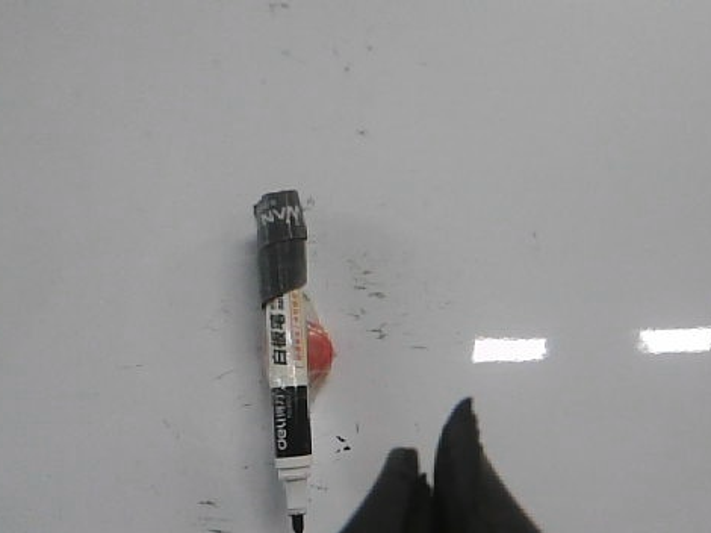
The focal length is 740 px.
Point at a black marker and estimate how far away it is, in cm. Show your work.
Pixel: (282, 233)
Opposite edges: (278, 193), (303, 520)
Size in pixels = √((303 - 278)² + (520 - 193)²) = 328 px
True size ≈ 13.0 cm
Depth = focal length × true size / size in pixels = 740 × 13.0 / 328 = 29.3 cm
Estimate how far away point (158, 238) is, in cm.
32.8
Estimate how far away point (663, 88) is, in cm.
34.0
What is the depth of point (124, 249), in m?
0.327
